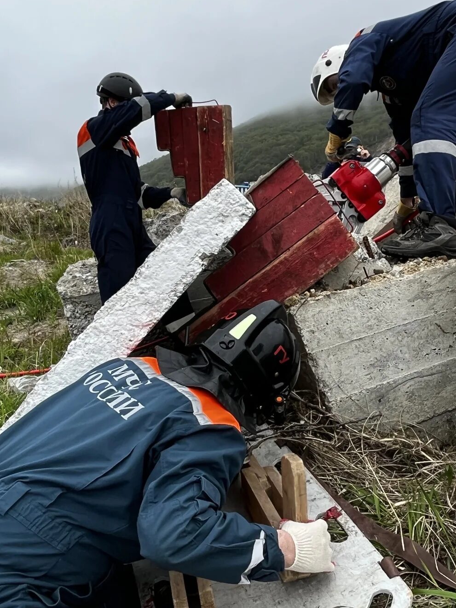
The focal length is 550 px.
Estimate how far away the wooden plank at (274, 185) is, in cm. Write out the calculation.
Edge pixels: (250, 201), (299, 162)
Real size ≈ 28.9 cm
Size in pixels = √((299 − 250)² + (201 − 162)²) = 63 px
Depth = focal length × real size / size in pixels = 550 × 28.9 / 63 = 252.3 cm
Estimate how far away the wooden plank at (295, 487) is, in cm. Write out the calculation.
Edge pixels: (292, 453), (295, 521)
Real size ≈ 23.1 cm
Size in pixels = √((295 − 292)² + (521 − 453)²) = 68 px
Depth = focal length × real size / size in pixels = 550 × 23.1 / 68 = 186.8 cm
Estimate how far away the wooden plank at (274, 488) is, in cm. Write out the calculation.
Edge pixels: (273, 466), (281, 515)
Real size ≈ 18.7 cm
Size in pixels = √((281 − 273)² + (515 − 466)²) = 50 px
Depth = focal length × real size / size in pixels = 550 × 18.7 / 50 = 205.7 cm
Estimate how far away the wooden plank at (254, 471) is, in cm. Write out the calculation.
Edge pixels: (246, 459), (267, 490)
Real size ≈ 14.6 cm
Size in pixels = √((267 − 246)² + (490 − 459)²) = 37 px
Depth = focal length × real size / size in pixels = 550 × 14.6 / 37 = 217.0 cm
